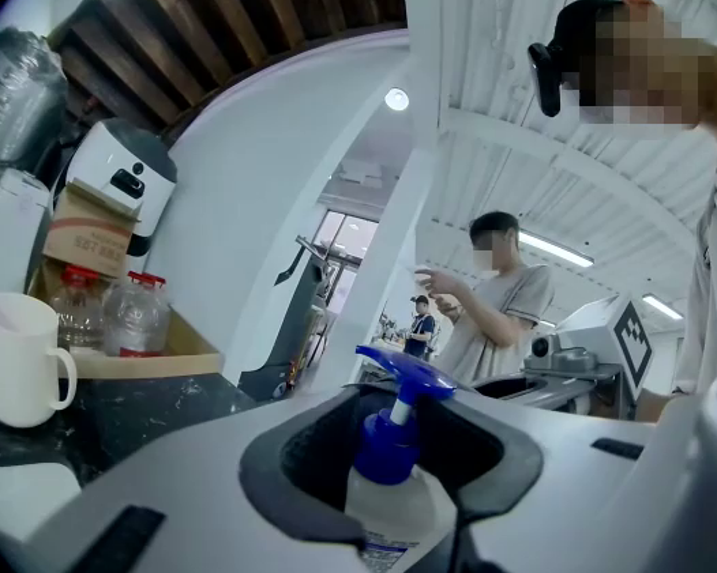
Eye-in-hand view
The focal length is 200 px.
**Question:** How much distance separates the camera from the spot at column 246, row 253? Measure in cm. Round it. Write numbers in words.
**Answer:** Sixty-nine centimetres.

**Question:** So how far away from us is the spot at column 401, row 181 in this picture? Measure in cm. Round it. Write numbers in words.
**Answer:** One hundred fifty-nine centimetres.

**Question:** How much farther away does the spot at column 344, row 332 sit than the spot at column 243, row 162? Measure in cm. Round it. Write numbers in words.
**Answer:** Fifty-five centimetres.

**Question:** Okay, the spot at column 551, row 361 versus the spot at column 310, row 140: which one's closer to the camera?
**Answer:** The spot at column 551, row 361.

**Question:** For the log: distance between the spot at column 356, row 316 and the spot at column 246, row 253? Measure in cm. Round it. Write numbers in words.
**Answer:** Eighty-seven centimetres.

